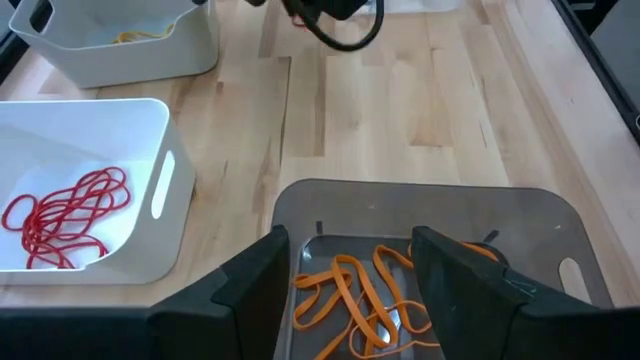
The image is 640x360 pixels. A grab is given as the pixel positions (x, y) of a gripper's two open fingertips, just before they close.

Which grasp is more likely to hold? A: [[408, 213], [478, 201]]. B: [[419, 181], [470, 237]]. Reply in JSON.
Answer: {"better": "B", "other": "too_narrow"}

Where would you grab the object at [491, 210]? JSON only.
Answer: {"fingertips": [[424, 240], [436, 176]]}

